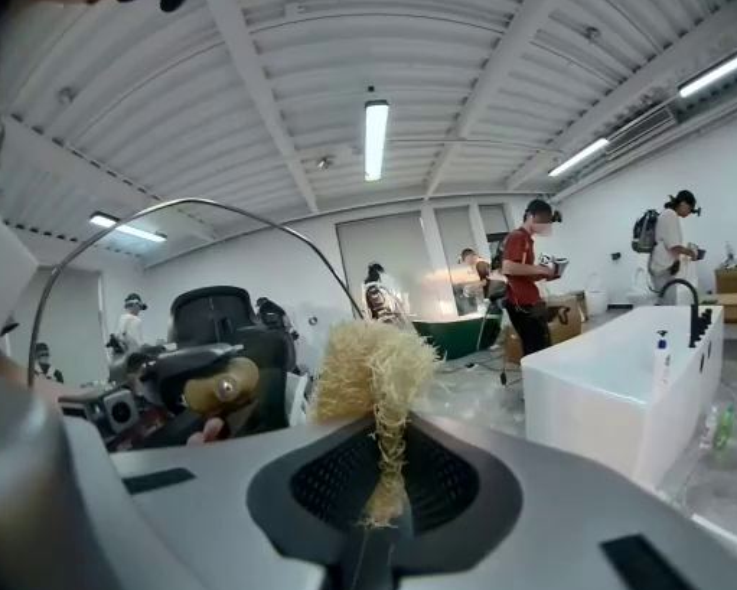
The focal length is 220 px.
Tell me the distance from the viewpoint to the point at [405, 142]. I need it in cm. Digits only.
230.5
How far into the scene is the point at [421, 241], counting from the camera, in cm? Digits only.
370.1
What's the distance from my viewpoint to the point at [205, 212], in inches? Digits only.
111.2
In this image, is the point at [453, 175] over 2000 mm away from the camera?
yes
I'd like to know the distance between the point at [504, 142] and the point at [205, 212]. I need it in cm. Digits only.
427.2
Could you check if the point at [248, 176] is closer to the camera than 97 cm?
no
